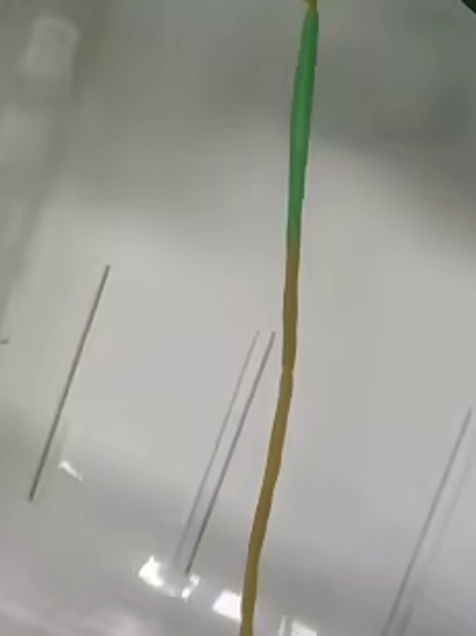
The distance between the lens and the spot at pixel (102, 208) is 23.5 cm.
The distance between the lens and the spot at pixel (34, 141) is 22.7 cm.
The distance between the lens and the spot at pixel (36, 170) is 23.3 cm.
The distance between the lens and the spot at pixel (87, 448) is 24.6 cm.
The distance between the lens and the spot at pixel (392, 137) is 21.6 cm.
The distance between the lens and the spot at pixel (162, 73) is 22.7 cm.
